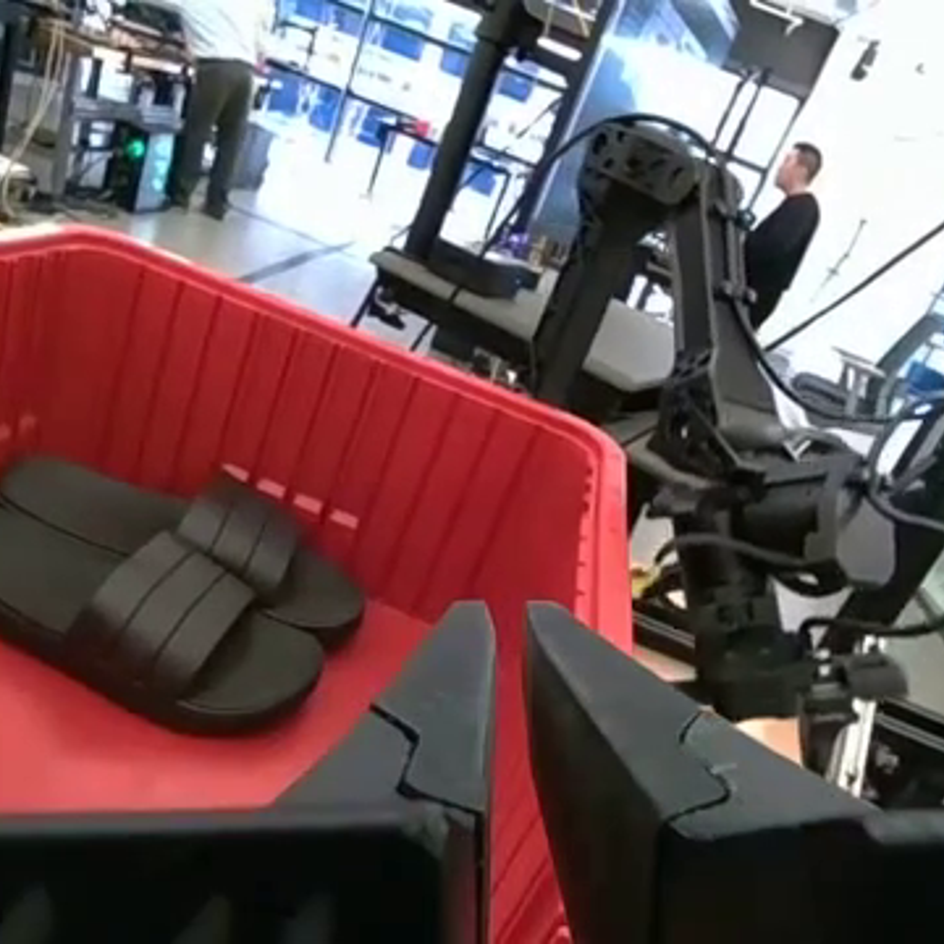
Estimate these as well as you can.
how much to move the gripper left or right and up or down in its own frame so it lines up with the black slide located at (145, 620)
Left 179 millimeters, down 192 millimeters
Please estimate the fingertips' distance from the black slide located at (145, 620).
Approx. 434 millimeters
